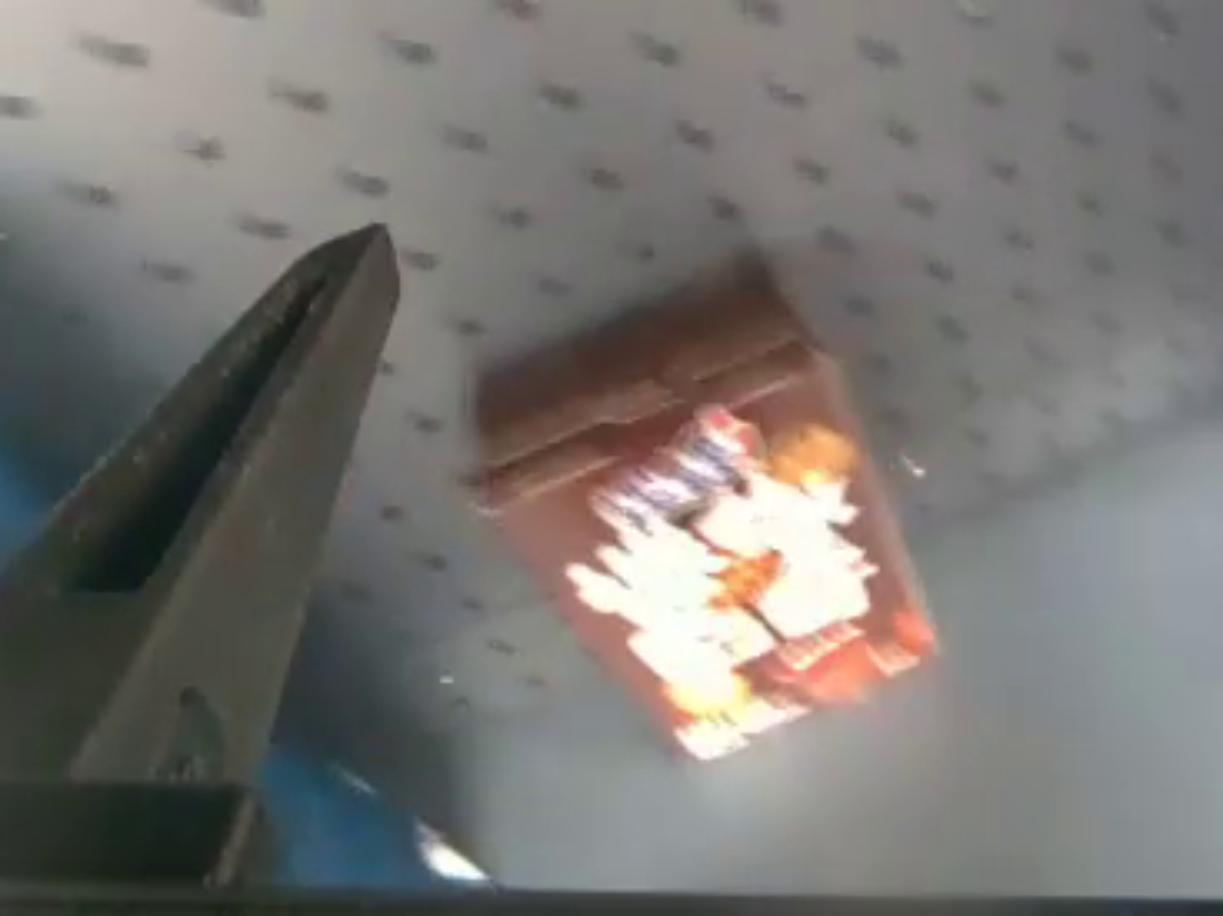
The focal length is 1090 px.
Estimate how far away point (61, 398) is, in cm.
25.8
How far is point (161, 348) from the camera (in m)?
0.26
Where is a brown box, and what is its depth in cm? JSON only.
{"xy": [684, 494], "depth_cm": 27.0}
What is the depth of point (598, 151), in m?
0.26
